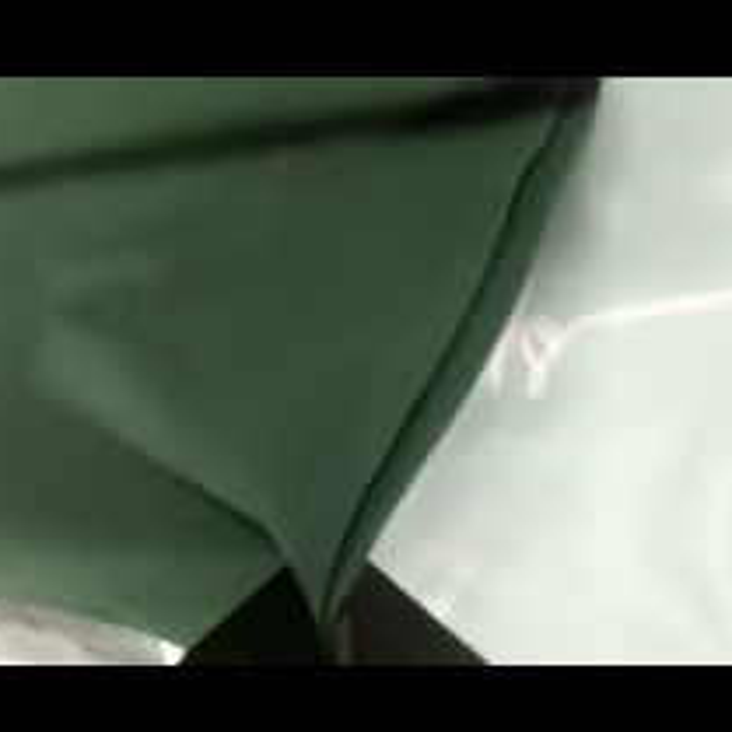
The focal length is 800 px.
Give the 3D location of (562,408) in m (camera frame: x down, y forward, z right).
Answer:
(0.013, 0.245, 0.059)

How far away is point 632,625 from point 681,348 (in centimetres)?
8.8

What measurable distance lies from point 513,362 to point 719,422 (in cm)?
5.9

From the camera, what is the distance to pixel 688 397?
0.749 feet

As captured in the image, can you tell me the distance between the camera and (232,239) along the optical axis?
0.242m

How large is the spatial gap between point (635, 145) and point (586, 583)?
0.430ft

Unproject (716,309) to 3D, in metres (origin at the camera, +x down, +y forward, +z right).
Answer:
(-0.015, 0.221, 0.093)

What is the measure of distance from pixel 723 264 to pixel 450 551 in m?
0.124

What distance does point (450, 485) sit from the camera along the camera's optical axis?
26.9cm

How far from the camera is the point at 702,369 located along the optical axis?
22.5cm

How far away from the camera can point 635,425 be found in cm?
23.7

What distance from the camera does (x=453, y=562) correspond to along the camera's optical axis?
0.903ft

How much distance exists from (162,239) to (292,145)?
0.049 m

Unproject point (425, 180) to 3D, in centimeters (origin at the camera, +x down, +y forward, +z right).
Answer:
(-5.2, 23.3, 1.7)

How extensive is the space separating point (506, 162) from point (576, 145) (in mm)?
19

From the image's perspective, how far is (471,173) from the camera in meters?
0.232

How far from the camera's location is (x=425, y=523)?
0.908ft

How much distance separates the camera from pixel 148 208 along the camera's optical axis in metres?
0.245
